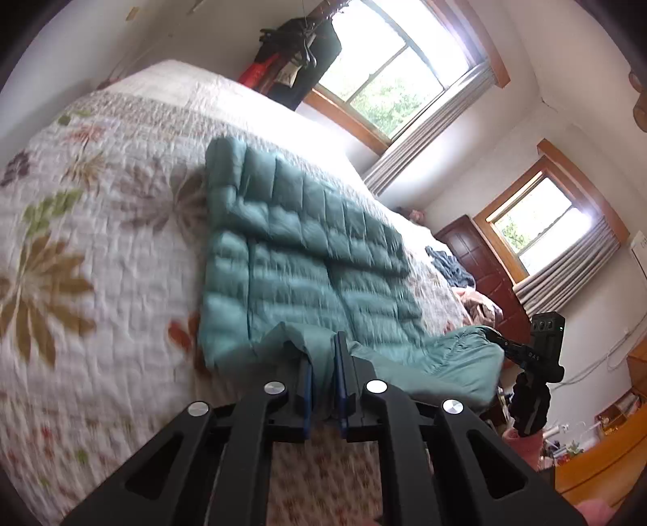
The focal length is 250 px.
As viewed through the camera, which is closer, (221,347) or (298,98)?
(221,347)

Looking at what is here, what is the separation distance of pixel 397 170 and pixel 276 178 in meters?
2.342

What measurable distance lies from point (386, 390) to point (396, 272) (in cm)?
42.8

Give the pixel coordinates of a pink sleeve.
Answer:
(520,442)

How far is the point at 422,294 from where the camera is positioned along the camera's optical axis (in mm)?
620

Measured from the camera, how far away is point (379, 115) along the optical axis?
202.4 cm

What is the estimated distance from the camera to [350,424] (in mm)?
65

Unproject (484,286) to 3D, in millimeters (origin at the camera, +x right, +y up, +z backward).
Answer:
(1772, -116, -2304)

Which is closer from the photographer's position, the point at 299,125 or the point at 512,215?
the point at 299,125

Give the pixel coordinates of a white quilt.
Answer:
(101, 226)

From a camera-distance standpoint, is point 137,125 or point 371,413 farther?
point 137,125

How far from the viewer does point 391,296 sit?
440 millimetres

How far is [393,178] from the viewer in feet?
7.789

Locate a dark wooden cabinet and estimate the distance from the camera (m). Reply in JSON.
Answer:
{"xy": [481, 259], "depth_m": 2.396}

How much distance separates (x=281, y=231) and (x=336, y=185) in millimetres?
449

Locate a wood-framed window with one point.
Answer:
(387, 77)

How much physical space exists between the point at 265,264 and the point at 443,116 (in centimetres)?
256.8

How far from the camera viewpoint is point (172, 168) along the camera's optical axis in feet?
1.005

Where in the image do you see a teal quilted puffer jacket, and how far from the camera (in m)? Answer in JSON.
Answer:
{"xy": [307, 259], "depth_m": 0.336}

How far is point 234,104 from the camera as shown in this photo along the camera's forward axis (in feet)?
2.145

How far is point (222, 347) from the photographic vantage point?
184 millimetres

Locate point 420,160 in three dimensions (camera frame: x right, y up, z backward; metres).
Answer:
(1.080, 1.276, -2.374)
